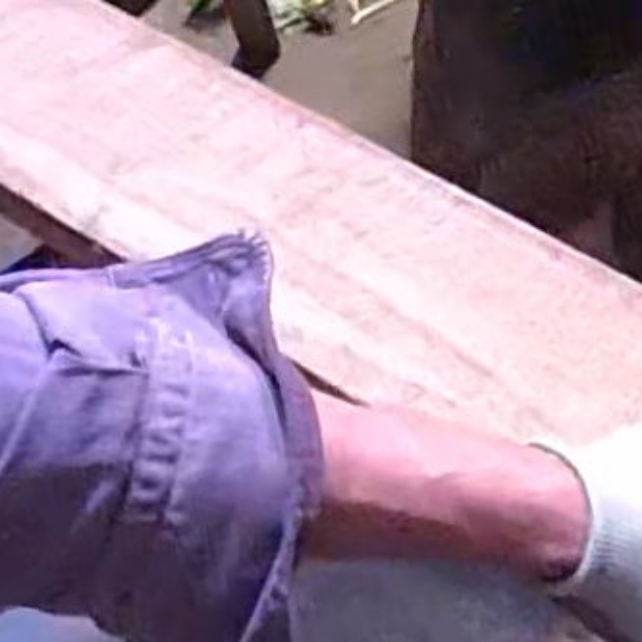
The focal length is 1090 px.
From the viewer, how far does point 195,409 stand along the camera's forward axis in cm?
32.2

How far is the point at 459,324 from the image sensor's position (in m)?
0.48

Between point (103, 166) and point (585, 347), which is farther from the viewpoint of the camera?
point (103, 166)

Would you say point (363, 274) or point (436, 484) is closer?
point (436, 484)

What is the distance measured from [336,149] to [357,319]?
0.11 metres

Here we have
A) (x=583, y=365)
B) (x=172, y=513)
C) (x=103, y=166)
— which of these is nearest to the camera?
(x=172, y=513)

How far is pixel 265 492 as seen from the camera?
0.32 meters

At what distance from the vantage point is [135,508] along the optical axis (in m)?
0.31

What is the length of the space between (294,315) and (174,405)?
185 millimetres

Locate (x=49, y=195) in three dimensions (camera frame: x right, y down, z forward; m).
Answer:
(-0.133, -0.063, 0.552)

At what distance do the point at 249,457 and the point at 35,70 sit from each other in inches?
14.98

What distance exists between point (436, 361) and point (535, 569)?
134mm

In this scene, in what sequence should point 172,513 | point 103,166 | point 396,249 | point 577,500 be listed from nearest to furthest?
point 172,513
point 577,500
point 396,249
point 103,166

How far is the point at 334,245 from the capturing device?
1.686 feet

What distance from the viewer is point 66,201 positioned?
55.1 centimetres

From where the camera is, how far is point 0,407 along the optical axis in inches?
11.77

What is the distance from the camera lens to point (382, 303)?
19.39 inches

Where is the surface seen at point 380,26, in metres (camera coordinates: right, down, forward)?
(0.080, -0.391, 1.422)

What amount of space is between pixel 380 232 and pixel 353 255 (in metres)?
0.02

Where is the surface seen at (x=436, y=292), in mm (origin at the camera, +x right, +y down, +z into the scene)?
(53, -13, 495)

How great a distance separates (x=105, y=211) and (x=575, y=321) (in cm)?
23.6

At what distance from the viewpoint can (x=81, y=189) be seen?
21.88 inches

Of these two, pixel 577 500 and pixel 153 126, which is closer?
pixel 577 500
